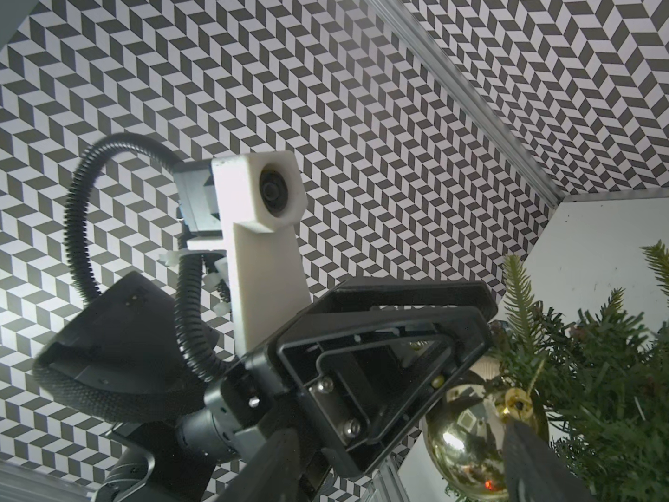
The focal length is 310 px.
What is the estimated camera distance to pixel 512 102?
0.580 metres

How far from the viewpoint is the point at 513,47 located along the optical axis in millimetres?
490

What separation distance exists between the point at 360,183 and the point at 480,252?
0.334 m

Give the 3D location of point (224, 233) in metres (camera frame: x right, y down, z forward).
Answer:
(-0.045, -0.007, 0.139)

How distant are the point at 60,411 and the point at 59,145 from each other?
41.0cm

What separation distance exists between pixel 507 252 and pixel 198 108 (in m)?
0.716

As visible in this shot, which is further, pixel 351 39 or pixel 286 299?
pixel 351 39

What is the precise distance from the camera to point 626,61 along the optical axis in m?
0.380

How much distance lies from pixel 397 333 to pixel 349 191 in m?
0.528

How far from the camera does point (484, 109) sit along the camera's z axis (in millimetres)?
635

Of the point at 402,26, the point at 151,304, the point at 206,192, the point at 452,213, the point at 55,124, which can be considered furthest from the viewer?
the point at 452,213

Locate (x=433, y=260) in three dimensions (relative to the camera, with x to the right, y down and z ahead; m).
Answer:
(0.230, 0.021, 0.688)

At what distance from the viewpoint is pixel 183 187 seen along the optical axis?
14.9 centimetres

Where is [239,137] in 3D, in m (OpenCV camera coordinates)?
(-0.164, -0.189, 0.585)

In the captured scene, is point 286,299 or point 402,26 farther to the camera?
point 402,26

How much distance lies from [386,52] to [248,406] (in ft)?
2.128

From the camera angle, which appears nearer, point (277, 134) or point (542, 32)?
point (542, 32)

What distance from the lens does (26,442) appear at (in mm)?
576

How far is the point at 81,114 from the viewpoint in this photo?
1.765 ft

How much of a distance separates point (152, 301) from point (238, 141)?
45.3 cm

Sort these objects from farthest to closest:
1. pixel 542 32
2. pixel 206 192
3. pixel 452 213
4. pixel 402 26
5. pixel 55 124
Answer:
1. pixel 452 213
2. pixel 402 26
3. pixel 55 124
4. pixel 542 32
5. pixel 206 192

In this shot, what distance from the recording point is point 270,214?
0.468 ft

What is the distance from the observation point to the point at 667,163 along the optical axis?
17.35 inches
